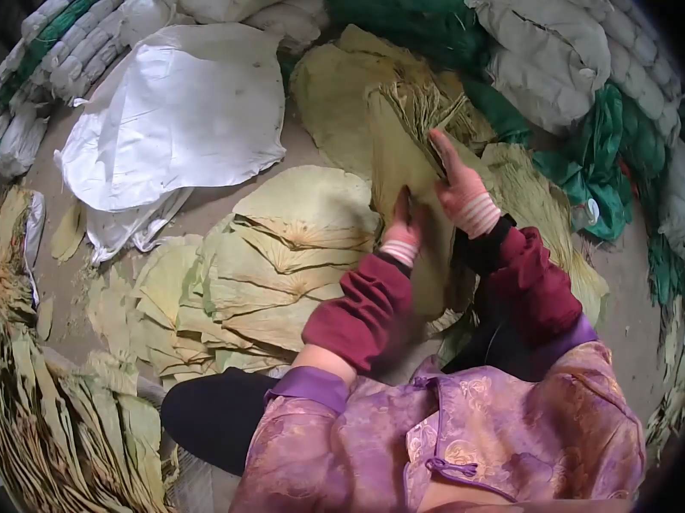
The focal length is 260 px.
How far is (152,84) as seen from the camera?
0.664 m

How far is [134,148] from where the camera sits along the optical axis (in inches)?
27.38

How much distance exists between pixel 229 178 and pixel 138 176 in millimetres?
367

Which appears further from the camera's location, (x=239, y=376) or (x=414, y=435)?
(x=239, y=376)

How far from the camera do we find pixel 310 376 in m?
0.302

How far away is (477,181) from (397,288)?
0.182 m

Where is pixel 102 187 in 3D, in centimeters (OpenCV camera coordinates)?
(-92.2, -27.0, 67.8)

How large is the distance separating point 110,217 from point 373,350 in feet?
3.380

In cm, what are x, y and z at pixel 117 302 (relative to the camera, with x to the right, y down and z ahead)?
(-83.1, 17.9, 70.7)

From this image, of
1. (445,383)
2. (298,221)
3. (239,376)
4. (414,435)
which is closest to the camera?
(414,435)

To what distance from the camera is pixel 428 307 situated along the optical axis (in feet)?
1.632

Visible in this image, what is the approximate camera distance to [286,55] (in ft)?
2.663

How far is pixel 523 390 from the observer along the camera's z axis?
8.87 inches

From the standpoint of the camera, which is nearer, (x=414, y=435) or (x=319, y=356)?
(x=414, y=435)

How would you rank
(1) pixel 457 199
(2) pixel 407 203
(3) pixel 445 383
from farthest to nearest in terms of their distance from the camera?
(2) pixel 407 203, (1) pixel 457 199, (3) pixel 445 383

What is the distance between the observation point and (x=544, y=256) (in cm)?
25.8

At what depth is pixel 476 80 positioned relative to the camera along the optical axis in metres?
0.851

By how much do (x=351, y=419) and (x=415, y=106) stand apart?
45.9 centimetres

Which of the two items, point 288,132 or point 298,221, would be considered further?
point 288,132

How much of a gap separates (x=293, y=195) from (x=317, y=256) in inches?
8.15

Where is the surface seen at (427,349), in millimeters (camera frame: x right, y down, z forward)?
(246, 264, 692)

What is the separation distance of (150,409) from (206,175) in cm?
69.5

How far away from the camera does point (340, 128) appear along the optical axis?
0.781 meters
